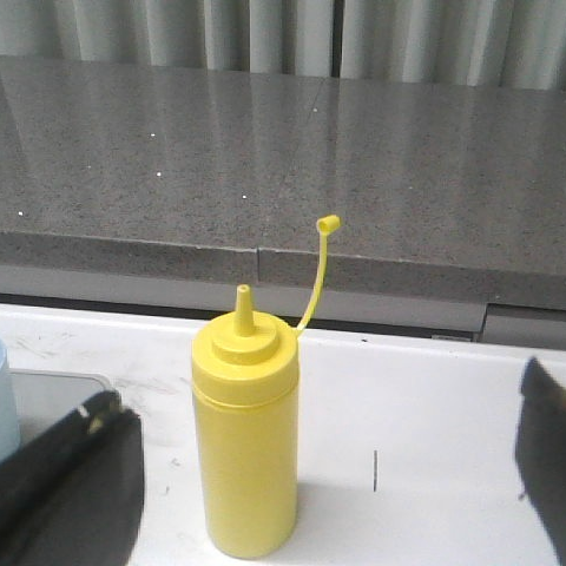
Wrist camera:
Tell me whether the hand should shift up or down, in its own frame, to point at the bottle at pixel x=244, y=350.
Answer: down
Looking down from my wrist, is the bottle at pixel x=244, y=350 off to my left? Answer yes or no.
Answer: yes
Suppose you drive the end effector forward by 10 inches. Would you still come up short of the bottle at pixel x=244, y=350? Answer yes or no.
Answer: no
